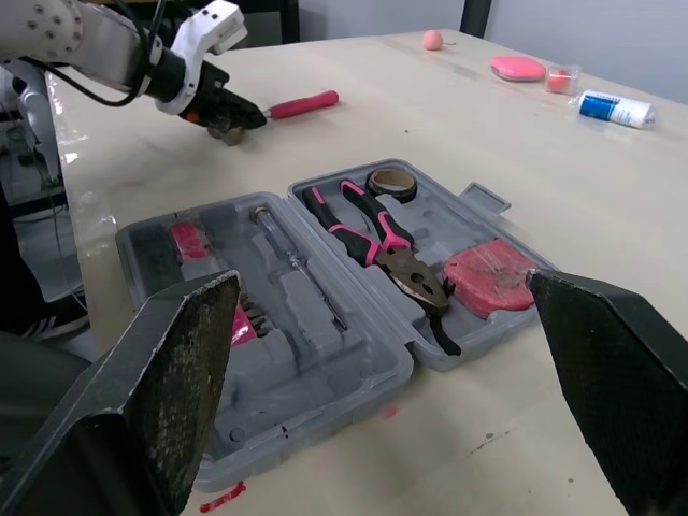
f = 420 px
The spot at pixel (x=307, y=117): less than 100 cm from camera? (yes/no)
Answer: yes
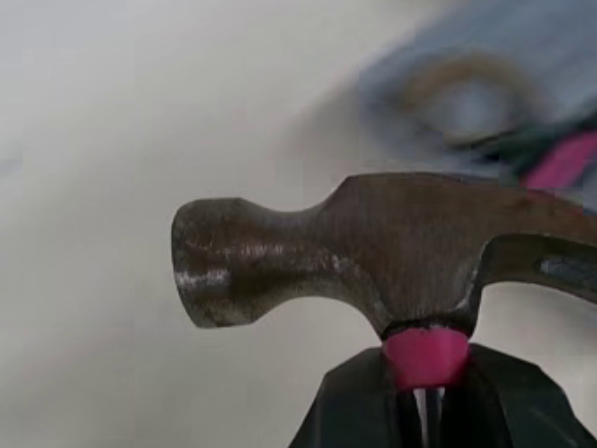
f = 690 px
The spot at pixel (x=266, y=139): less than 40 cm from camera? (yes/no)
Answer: yes
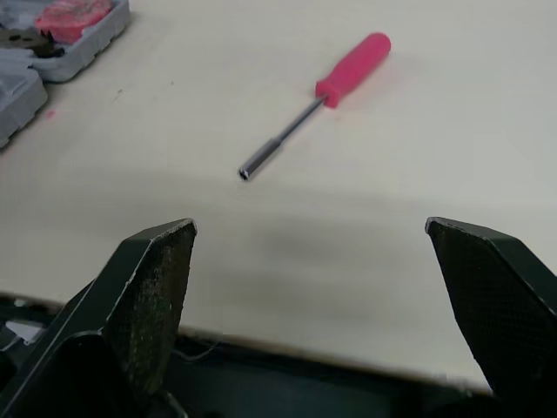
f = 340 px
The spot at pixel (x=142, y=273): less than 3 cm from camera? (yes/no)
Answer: no
